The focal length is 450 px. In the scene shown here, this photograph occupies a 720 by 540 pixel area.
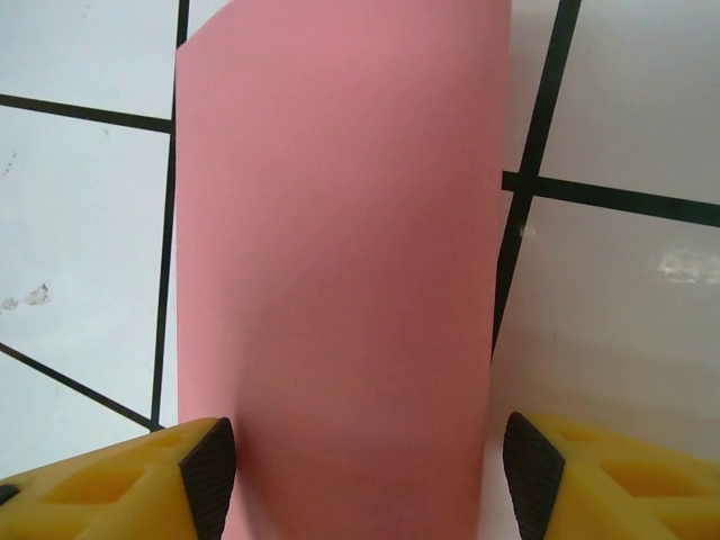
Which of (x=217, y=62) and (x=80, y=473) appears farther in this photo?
(x=217, y=62)

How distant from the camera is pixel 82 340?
16.3 cm

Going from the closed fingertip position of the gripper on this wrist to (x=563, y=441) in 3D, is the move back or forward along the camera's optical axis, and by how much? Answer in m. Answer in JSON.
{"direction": "back", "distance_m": 0.018}

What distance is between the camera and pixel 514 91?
9.1 cm

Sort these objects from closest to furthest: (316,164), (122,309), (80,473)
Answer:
(80,473), (316,164), (122,309)

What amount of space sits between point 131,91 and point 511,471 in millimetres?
147

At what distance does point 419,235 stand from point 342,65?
0.036m

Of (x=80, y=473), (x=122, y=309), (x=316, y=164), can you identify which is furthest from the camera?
(x=122, y=309)

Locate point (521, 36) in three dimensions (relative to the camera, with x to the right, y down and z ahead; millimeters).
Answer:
(33, -48, 89)

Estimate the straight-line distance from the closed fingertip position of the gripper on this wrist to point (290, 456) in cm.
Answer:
2.0

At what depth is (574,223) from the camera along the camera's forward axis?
0.090 m

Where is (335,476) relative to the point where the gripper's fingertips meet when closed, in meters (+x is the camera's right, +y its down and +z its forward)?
(-0.007, 0.010, 0.005)

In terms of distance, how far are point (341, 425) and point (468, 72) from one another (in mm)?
74

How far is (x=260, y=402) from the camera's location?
3.95 inches

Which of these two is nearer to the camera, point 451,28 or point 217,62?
point 451,28

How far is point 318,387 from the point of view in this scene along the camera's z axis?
9.4cm

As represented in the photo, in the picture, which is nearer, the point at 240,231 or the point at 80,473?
the point at 80,473

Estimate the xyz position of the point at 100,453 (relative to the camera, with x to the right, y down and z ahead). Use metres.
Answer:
(-0.043, 0.030, 0.074)

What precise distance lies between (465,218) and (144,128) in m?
0.105

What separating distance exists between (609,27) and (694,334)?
6.1cm

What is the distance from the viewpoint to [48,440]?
18.2cm

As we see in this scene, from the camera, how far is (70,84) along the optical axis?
0.481 feet

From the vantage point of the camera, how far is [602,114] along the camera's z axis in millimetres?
86

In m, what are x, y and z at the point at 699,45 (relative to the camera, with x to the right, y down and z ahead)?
(0.060, -0.041, 0.078)

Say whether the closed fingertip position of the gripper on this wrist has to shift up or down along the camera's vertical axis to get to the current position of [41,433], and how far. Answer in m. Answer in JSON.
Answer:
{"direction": "down", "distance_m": 0.032}

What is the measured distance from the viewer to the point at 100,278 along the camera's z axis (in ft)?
0.505

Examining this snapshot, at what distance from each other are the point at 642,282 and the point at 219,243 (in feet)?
0.300
